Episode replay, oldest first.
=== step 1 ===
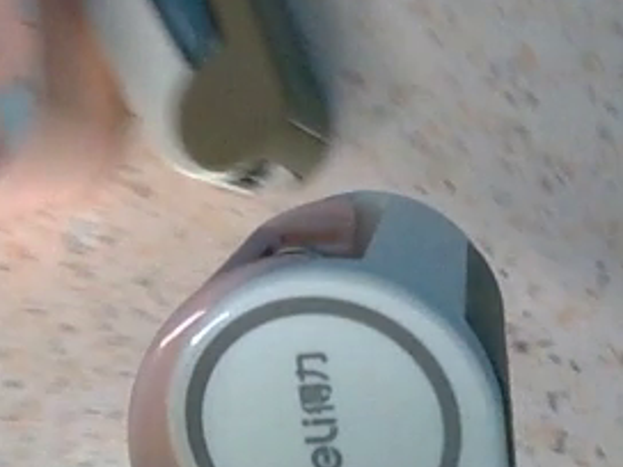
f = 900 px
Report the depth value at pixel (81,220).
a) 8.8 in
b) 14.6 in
a) 8.8 in

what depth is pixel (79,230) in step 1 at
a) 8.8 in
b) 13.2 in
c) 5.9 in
a) 8.8 in

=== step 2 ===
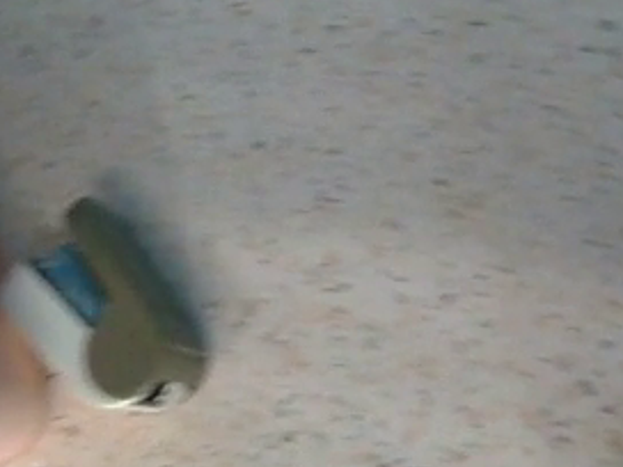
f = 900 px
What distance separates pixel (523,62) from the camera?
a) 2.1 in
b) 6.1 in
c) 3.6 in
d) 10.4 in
d) 10.4 in

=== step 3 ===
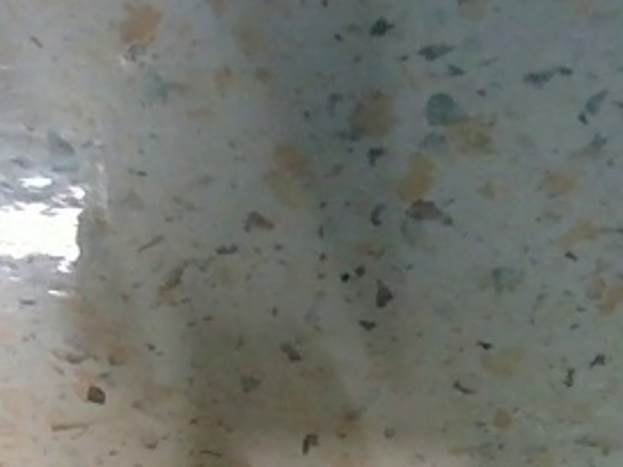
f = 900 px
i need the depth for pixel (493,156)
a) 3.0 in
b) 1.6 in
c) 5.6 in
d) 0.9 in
a) 3.0 in

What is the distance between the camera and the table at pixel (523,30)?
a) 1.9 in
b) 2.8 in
b) 2.8 in

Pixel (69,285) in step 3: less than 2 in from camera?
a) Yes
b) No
b) No

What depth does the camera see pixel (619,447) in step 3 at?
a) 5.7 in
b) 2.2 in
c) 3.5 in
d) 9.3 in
c) 3.5 in

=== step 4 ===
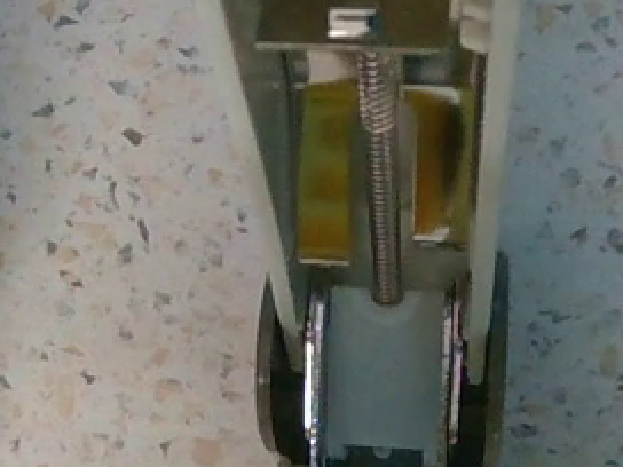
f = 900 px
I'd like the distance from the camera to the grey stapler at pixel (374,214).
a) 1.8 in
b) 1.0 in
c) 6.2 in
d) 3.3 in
d) 3.3 in

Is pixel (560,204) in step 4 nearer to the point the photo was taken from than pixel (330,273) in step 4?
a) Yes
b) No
b) No

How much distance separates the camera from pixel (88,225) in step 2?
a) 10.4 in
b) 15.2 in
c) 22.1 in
a) 10.4 in

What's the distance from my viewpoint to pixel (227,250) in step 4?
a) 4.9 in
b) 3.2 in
a) 4.9 in

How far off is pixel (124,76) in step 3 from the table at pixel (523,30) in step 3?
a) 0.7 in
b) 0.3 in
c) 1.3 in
c) 1.3 in

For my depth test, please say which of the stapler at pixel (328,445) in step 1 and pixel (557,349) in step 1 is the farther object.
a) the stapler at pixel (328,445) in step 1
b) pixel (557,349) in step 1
b) pixel (557,349) in step 1

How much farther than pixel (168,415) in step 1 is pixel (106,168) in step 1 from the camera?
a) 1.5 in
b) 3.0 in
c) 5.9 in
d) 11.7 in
c) 5.9 in

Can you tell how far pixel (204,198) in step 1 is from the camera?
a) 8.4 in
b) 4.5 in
a) 8.4 in

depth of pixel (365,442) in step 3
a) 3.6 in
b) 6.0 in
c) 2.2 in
a) 3.6 in

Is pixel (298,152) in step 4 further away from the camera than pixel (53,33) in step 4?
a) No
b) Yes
a) No

